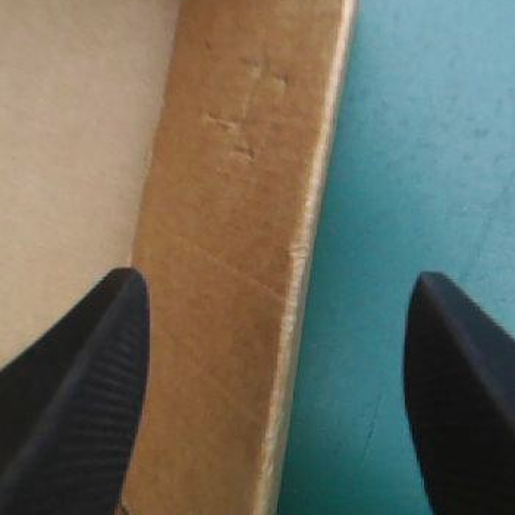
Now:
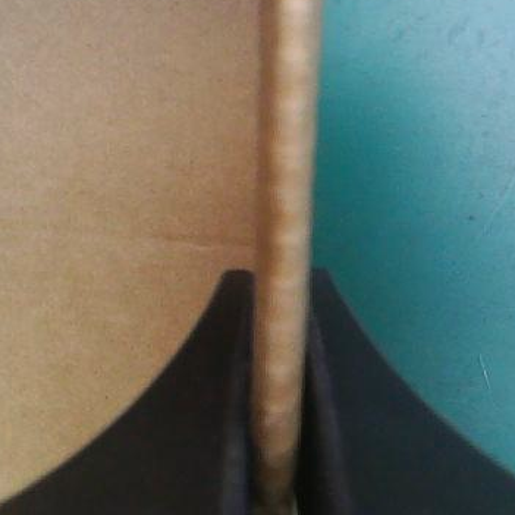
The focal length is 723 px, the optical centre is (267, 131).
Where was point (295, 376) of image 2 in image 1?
moved
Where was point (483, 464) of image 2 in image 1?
on the gripper
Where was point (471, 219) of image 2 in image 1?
hidden
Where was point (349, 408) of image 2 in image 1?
on the gripper
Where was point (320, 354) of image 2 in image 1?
on the gripper
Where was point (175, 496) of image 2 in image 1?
on the gripper
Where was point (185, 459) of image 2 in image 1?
on the gripper
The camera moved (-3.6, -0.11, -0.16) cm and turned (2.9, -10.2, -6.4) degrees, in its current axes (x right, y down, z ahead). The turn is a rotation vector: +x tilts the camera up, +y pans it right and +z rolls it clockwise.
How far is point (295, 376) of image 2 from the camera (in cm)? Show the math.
Match in image 1: it moved, so can't triangulate
Estimated depth ≈ 8.8 cm
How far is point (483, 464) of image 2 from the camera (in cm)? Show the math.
Match in image 1: it moves with the camera, so can't triangulate
Estimated depth ≈ 6.9 cm
